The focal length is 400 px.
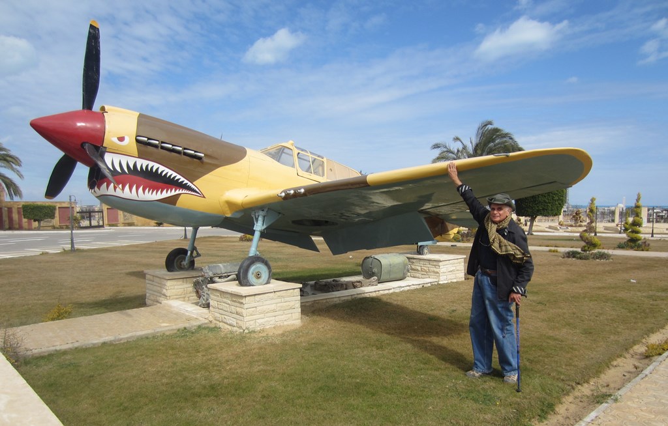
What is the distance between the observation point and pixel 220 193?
7445 millimetres

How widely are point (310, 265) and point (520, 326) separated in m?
10.7

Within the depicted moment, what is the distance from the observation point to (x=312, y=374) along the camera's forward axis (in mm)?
4848

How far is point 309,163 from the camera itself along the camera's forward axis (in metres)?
8.88

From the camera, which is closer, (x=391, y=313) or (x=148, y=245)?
(x=391, y=313)

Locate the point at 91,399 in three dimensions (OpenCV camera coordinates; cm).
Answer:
(-257, 198, 418)

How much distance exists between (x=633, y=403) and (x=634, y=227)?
75.6 ft

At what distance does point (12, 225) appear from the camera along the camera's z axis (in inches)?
2131

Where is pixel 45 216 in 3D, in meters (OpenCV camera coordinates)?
(-39.18, 0.49, 53.69)

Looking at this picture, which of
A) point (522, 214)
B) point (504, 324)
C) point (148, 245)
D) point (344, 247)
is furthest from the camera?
point (522, 214)

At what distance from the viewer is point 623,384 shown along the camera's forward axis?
450 cm

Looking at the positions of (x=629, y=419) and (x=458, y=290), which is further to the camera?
(x=458, y=290)

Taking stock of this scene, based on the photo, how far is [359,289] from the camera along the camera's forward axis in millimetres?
9742

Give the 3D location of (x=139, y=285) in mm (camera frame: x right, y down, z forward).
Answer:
(-5904, 2213, 12031)

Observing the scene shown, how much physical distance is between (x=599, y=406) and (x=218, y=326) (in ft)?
18.2

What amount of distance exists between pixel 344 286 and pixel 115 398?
606 cm

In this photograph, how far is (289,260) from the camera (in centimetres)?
1902

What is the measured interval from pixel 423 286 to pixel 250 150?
608 centimetres

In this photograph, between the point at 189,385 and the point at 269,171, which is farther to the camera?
the point at 269,171

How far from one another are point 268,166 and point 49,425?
230 inches

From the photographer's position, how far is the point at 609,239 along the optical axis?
3100 centimetres

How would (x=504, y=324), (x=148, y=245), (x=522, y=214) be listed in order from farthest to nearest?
(x=522, y=214) → (x=148, y=245) → (x=504, y=324)

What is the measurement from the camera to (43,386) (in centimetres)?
447
